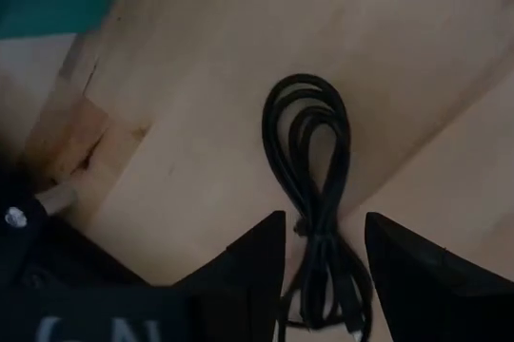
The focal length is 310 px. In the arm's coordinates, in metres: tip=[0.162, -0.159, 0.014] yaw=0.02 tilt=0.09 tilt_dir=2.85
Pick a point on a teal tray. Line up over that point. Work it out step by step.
Teal tray: pixel (27, 18)
Going straight down, the gripper lands at: (329, 200)
Gap right in the image ~ -0.101 m
Gap up in the image ~ 0.070 m
Image right, in the arm's axes = (cos(yaw), sin(yaw)) = (cos(0.02), sin(0.02)) = (1.000, 0.020)
Image up, in the arm's axes = (-sin(yaw), cos(yaw)) = (-0.020, 1.000)
Move = gap right * image right + gap up * image up = -0.101 * (1.000, 0.020) + 0.070 * (-0.020, 1.000) = (-0.102, 0.068) m
New position = tip + move = (0.162, -0.159) + (-0.102, 0.068) = (0.060, -0.091) m
Distance to move = sqrt((-0.102)**2 + 0.068**2) = 0.123 m
Lined up to begin with (within 0.02 m)? 0.123 >= 0.02, so no
